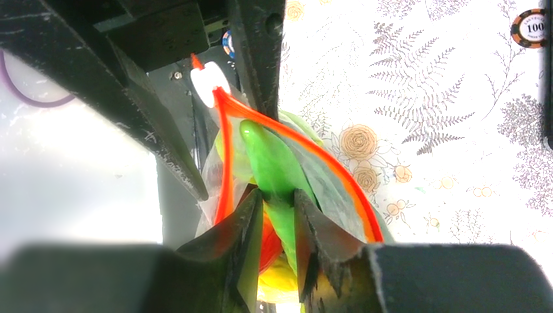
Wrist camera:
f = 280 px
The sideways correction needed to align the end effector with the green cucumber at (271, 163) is 0.3 centimetres left.
